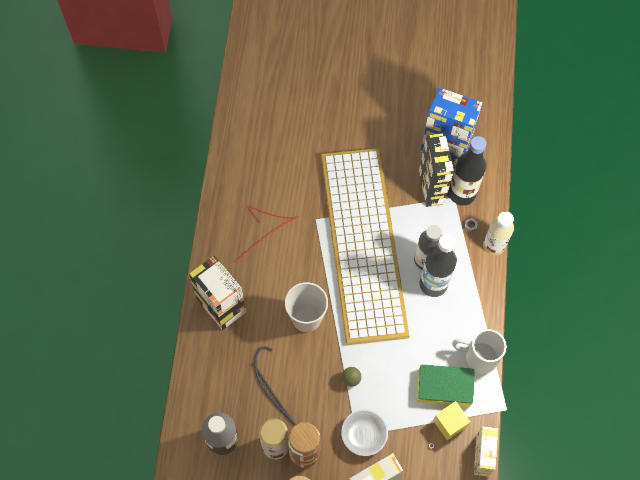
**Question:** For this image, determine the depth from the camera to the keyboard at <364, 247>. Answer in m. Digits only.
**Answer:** 2.14

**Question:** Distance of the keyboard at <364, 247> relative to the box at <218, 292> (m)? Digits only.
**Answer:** 0.35

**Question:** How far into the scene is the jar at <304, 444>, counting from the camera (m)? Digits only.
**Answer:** 1.85

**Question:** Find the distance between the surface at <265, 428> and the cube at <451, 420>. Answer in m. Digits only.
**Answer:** 0.37

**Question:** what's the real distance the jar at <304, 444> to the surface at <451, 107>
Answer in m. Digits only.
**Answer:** 0.74

